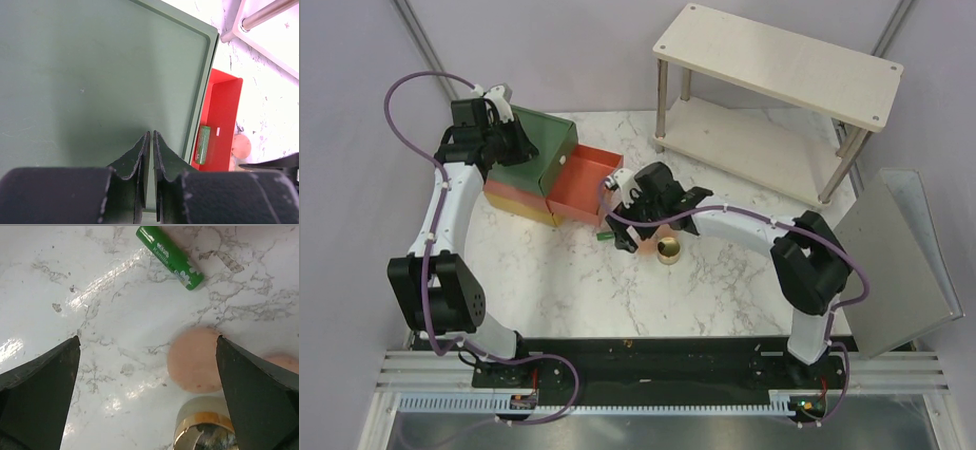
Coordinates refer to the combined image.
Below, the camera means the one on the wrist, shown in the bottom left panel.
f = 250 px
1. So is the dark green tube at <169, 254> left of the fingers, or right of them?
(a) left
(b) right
(b)
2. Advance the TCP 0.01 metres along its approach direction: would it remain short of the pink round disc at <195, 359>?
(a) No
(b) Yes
(b)
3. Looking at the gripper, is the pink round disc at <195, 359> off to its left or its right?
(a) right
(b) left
(a)
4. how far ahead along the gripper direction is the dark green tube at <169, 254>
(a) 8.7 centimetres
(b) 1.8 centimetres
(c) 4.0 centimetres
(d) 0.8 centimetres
(a)
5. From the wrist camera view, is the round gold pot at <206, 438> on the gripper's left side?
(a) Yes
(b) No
(b)
